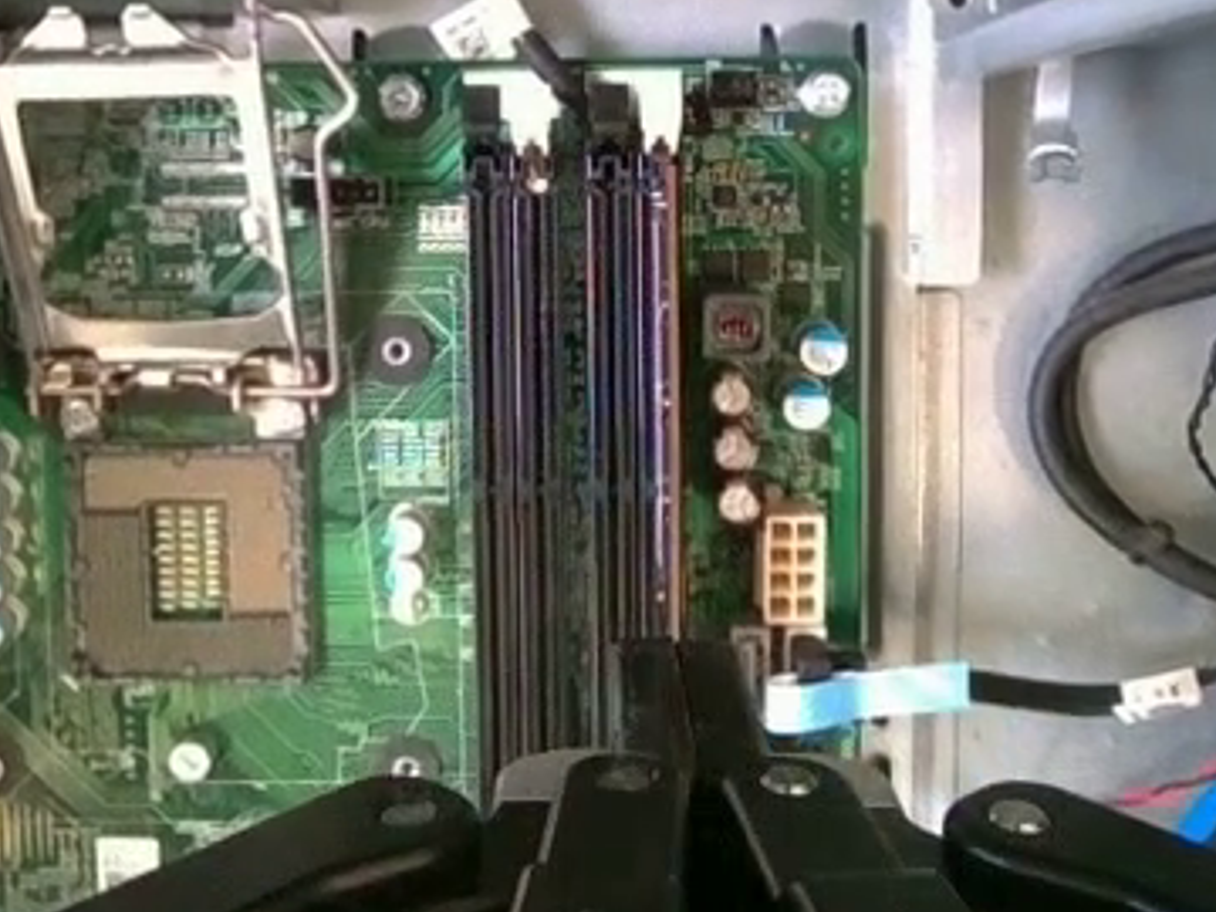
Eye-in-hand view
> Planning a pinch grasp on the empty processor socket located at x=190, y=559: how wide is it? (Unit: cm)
About 3.8 cm.
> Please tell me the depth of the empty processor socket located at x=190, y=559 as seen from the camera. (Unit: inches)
About 9.2 in.
